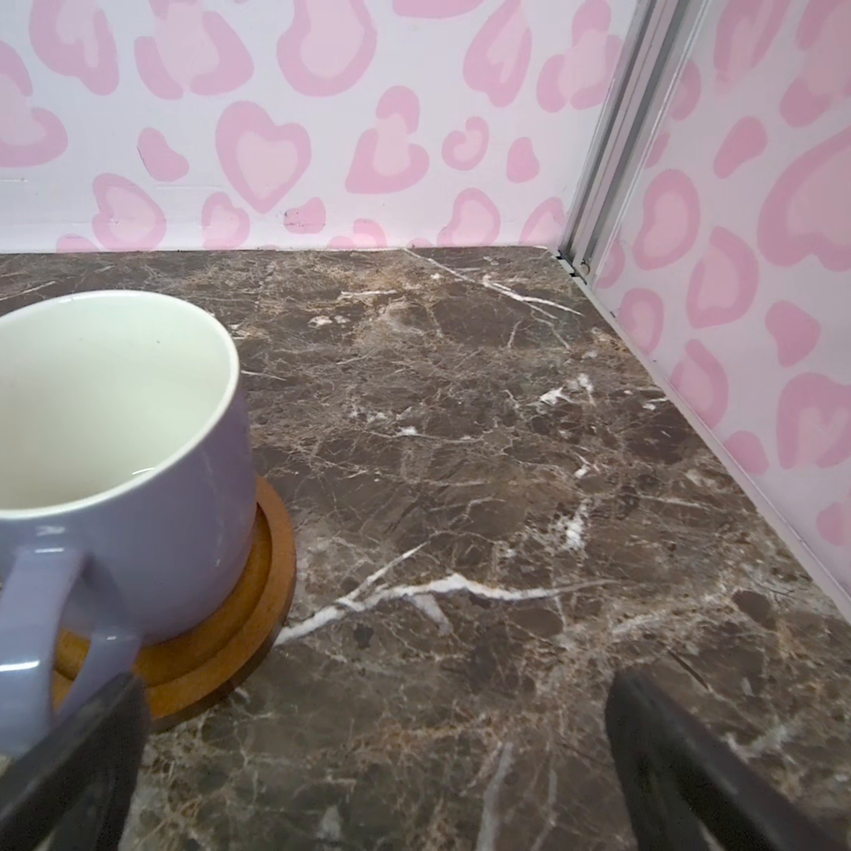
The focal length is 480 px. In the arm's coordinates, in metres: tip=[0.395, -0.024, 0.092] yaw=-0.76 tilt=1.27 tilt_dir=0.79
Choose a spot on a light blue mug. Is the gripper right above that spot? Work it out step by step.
Light blue mug: pixel (74, 430)
Where the gripper would land: (357, 795)
Offset right in the picture ≈ -0.107 m
Offset up in the picture ≈ 0.094 m
Picture right, in the arm's axes = (cos(yaw), sin(yaw)) = (cos(-0.76), sin(-0.76)) = (0.725, -0.689)
Picture up, in the arm's axes = (-sin(yaw), cos(yaw)) = (0.689, 0.725)
Move = offset right × picture right + offset up × picture up = -0.107 × (0.725, -0.689) + 0.094 × (0.689, 0.725) = (-0.013, 0.142) m
Target = tip + move = (0.395, -0.024) + (-0.013, 0.142) = (0.382, 0.118) m
Length of the move = √((-0.013)² + 0.142²) = 0.143 m
Lined up (within 0.02 m)? 0.143 ≥ 0.02, so no
